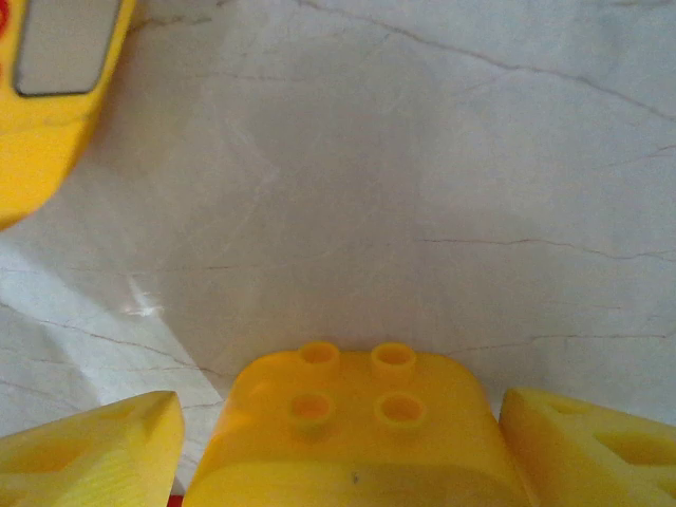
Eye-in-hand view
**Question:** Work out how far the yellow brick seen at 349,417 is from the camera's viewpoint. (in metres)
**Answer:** 0.075 metres

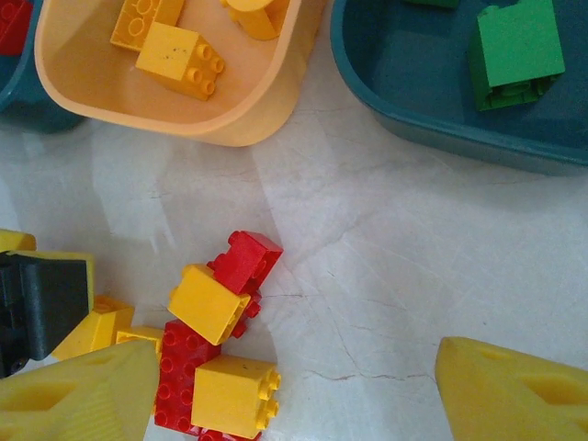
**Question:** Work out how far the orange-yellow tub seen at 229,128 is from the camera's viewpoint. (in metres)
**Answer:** 0.182 metres

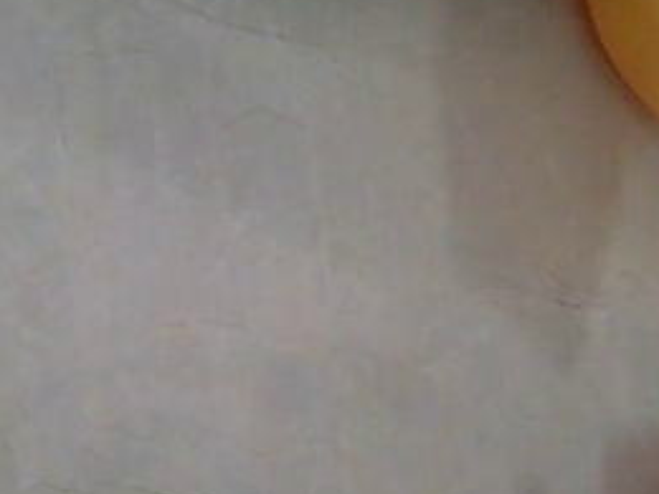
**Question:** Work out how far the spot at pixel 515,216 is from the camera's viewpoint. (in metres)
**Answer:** 0.233 metres

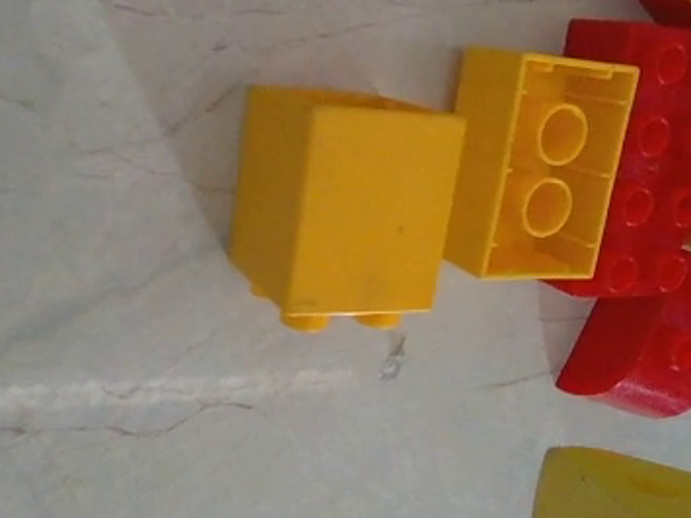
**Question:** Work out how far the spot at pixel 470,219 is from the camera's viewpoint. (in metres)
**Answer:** 0.168 metres

